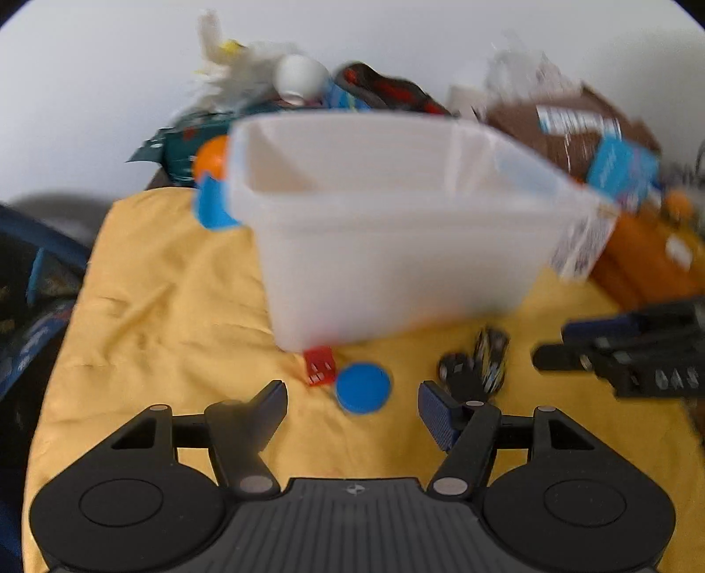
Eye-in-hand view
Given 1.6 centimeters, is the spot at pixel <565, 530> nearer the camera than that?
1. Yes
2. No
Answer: 2
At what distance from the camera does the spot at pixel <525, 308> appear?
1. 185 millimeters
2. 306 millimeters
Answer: 2
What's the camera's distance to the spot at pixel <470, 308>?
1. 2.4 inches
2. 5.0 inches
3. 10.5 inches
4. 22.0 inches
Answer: 3
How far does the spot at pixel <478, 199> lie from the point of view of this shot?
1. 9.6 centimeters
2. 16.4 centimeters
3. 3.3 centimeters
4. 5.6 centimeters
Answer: 2
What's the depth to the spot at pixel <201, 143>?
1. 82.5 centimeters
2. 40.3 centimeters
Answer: 2
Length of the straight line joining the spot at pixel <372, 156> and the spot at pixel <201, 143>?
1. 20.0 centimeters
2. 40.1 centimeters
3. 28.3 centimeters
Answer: 3
